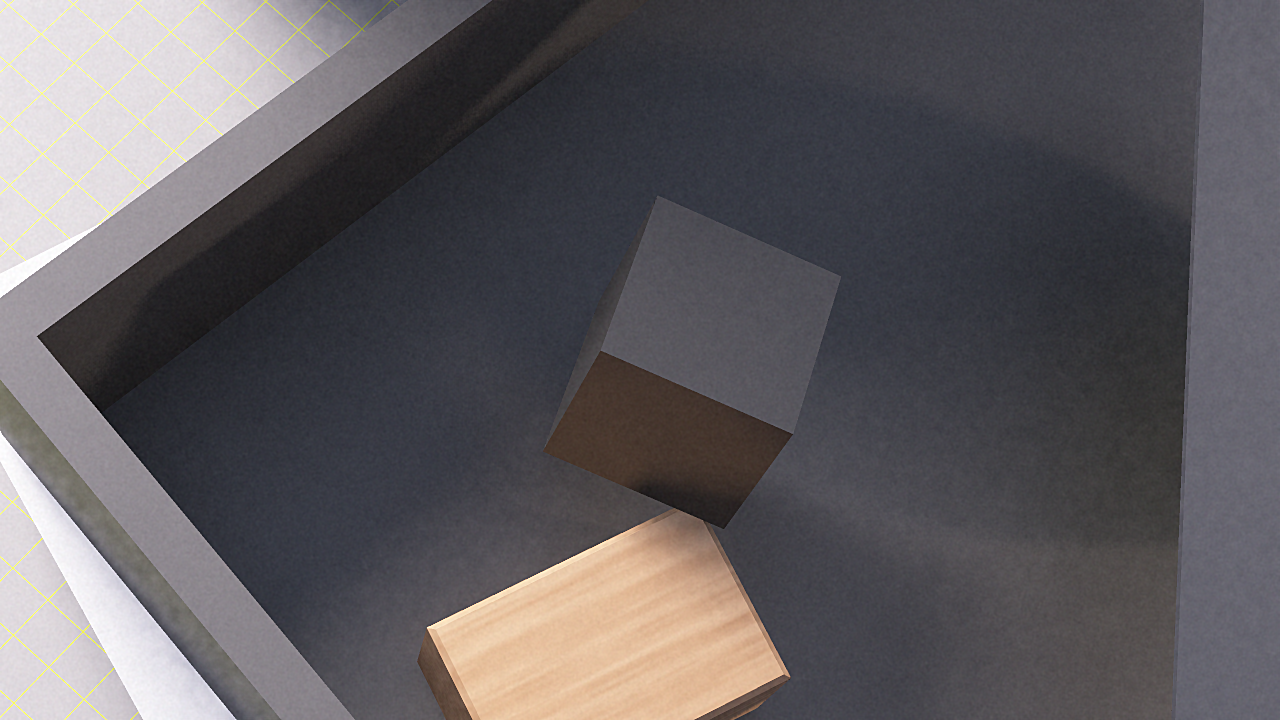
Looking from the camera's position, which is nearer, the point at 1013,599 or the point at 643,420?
the point at 643,420

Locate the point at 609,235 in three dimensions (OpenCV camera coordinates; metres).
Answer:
(-0.007, -0.027, 0.559)

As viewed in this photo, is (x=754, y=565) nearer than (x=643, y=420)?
No

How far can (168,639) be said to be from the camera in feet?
1.725

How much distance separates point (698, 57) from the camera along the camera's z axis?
573 mm

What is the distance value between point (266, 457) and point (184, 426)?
0.018 metres

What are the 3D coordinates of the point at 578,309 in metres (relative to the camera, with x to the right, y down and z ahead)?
(-0.013, -0.011, 0.553)

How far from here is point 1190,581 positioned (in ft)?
1.555

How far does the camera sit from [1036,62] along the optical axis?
1.915ft

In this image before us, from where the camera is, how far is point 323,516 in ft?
1.751

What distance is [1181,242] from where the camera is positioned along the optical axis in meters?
0.576

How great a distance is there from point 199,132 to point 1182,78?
0.219 m

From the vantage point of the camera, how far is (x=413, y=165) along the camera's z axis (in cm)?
54.9

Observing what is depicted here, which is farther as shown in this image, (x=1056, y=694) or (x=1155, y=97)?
(x=1155, y=97)

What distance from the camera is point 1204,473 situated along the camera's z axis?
474mm

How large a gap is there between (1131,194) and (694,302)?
14.2 centimetres

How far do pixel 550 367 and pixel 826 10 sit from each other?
0.105 m
